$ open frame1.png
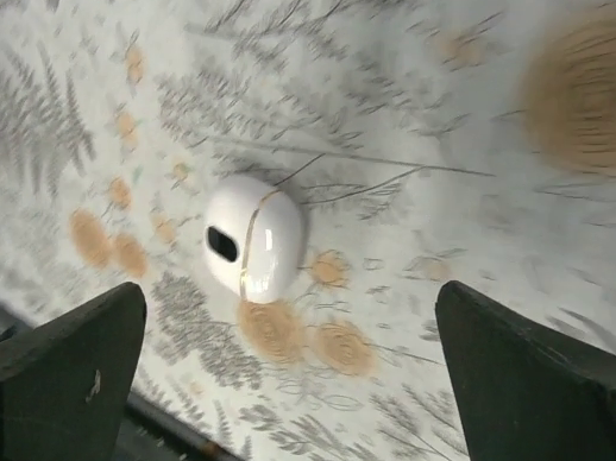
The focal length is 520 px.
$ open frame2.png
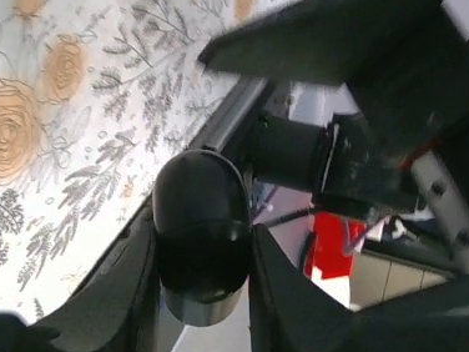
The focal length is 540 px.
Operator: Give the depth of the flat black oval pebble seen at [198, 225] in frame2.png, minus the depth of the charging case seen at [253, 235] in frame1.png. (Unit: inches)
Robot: -3.3 inches
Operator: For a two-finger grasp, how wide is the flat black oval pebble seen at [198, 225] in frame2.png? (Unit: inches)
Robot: 0.8 inches
